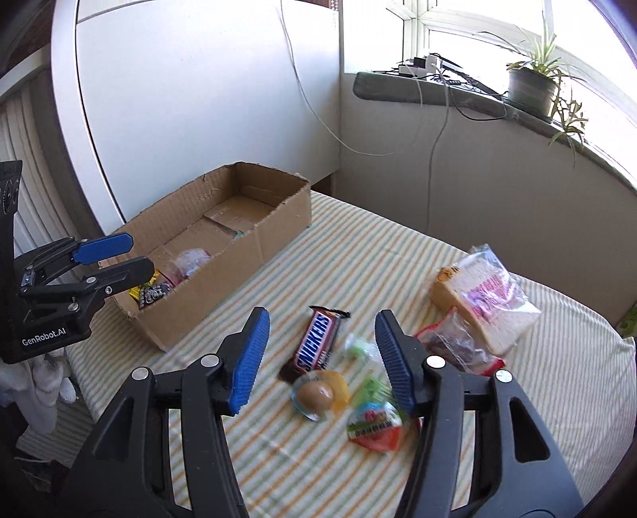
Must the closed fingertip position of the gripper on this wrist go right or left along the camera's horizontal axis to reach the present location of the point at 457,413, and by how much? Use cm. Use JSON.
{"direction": "right", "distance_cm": 3.5}

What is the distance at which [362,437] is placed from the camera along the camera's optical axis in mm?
141

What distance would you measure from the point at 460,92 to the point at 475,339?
0.54 m

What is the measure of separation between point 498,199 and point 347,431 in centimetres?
60.5

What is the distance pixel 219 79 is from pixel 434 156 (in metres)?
0.52

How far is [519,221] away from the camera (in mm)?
470

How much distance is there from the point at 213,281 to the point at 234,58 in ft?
1.30

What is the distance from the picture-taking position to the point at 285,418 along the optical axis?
0.521 feet

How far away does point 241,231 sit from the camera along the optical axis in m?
0.32

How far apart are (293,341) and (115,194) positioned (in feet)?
1.11

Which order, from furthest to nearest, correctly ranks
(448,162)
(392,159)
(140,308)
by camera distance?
(392,159), (448,162), (140,308)

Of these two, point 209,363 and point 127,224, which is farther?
point 127,224

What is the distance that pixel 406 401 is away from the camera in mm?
62

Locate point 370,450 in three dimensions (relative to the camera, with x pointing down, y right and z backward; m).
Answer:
(0.149, 0.038, -0.136)

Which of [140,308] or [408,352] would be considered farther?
[140,308]

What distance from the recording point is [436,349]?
0.18 metres

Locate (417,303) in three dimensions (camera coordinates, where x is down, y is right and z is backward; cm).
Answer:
(5.4, 10.2, -24.0)

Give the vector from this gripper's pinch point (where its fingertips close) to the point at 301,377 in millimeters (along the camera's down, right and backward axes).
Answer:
(61, -15, -44)

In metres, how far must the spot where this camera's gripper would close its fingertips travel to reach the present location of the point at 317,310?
0.09

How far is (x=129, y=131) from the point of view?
24.7 centimetres

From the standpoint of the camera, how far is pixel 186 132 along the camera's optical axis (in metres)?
0.33

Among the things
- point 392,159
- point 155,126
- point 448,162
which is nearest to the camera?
point 155,126

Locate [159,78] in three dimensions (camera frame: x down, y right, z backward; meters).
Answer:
(-0.262, -0.242, -0.240)

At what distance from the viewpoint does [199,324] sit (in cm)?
22.1

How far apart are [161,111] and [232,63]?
16.0cm

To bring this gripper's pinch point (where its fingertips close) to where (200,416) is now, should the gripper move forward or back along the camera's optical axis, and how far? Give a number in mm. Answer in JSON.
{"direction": "back", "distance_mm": 81}
